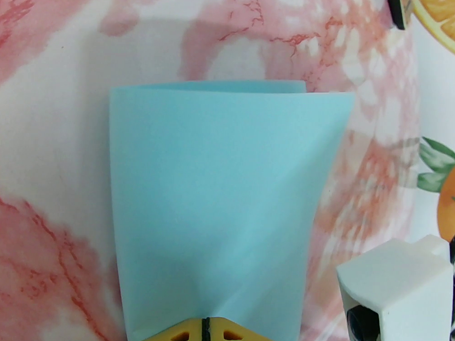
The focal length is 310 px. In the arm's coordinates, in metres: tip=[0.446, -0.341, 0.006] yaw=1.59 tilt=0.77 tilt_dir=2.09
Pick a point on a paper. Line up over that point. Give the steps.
Paper: at (222, 167)
Going straight down, the gripper lands at: (187, 319)
Error right in the picture: about 0.006 m
Error up in the picture: about 0.049 m
Picture right, in the arm's axes = (cos(yaw), sin(yaw)) = (cos(1.59), sin(1.59)) = (-0.019, 1.000)
Picture up, in the arm's axes = (-sin(yaw), cos(yaw)) = (-1.000, -0.019)
Move = error right * picture right + error up * picture up = 0.006 * (-0.019, 1.000) + 0.049 * (-1.000, -0.019) = (-0.049, 0.005) m
Target = tip + move = (0.446, -0.341) + (-0.049, 0.005) = (0.397, -0.336) m
Length of the move = sqrt((-0.049)^2 + 0.005^2) = 0.049 m
Lined up before the move (within 0.02 m)? 0.049 >= 0.02, so no
